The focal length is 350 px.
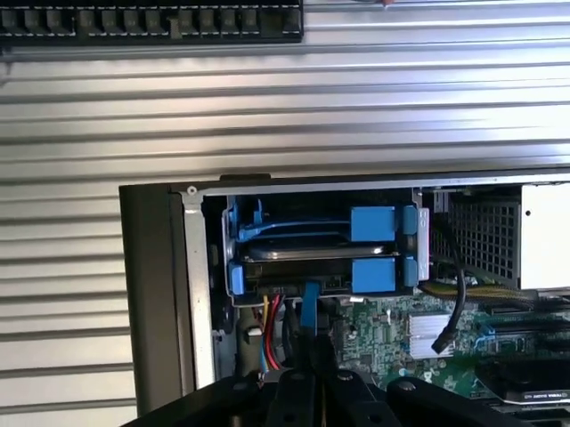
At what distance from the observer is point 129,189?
190 mm

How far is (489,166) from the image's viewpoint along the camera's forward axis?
0.374 m

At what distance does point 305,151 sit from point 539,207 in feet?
0.709

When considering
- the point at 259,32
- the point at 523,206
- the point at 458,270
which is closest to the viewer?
the point at 523,206

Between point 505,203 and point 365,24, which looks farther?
point 365,24

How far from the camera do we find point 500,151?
373mm

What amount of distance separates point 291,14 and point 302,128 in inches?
4.15

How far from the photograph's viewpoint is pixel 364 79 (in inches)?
14.25

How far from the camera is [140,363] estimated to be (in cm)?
19.8

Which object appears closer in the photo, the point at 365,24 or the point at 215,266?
the point at 215,266

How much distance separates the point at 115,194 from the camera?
14.21 inches

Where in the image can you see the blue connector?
(309,314)

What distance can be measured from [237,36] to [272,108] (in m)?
0.074

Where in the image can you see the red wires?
(271, 332)

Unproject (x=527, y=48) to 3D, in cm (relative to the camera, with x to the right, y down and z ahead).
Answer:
(25.7, -17.9, 36.6)

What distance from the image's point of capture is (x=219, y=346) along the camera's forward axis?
220mm

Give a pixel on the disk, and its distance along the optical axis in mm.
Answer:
(313, 254), 217 mm

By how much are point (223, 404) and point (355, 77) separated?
34.5cm

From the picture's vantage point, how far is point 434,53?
36.3 cm

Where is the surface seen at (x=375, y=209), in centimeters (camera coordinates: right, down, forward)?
(5.4, -0.5, 20.9)
